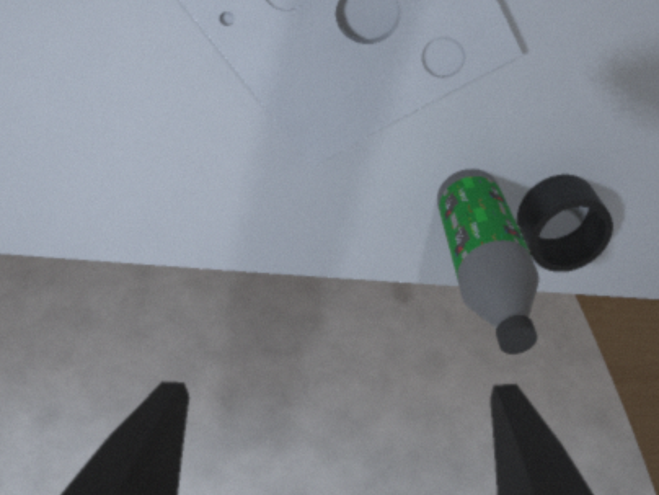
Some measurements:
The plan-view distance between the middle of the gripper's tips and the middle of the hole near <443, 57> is 0.090 m.
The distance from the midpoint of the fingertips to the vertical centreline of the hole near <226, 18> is 0.093 m.
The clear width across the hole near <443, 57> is 0.038 m.
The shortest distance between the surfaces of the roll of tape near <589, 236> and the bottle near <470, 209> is 0.025 m.
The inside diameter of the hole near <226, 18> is 0.013 m.
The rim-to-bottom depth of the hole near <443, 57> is 0.007 m.
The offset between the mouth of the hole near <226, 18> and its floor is 0.007 m.
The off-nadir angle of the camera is 38 deg.
